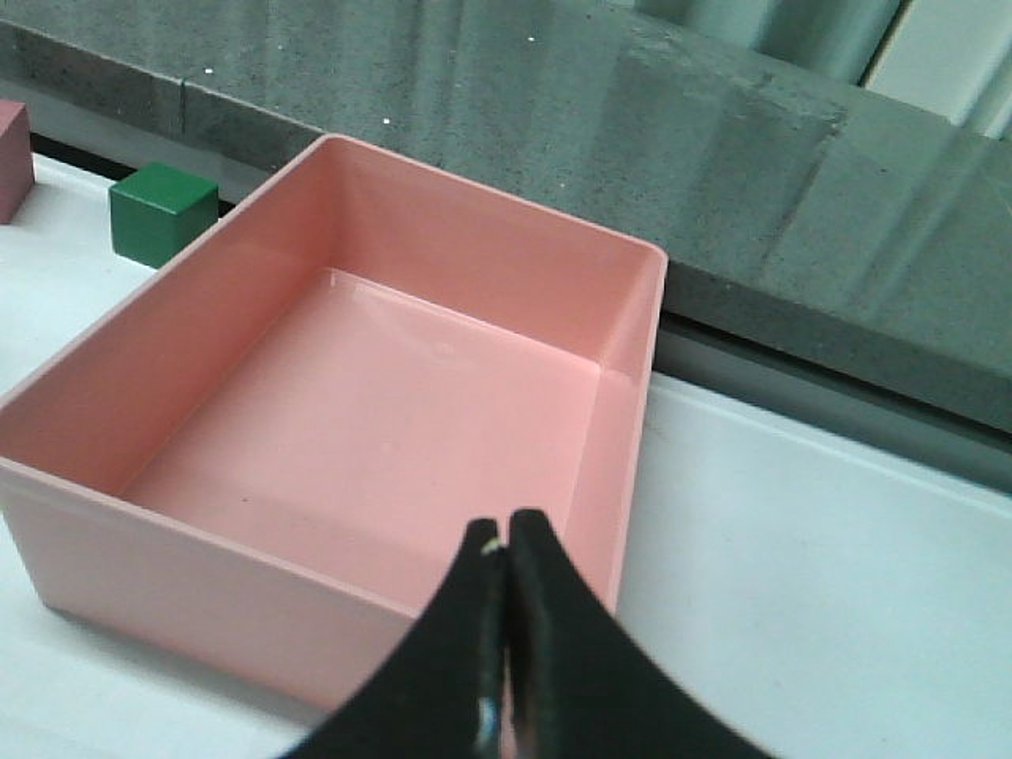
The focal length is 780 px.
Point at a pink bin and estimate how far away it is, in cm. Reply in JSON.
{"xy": [192, 546], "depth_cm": 27.2}
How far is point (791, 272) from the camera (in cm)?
55.2
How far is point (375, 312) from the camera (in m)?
0.542
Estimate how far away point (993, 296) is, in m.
0.611
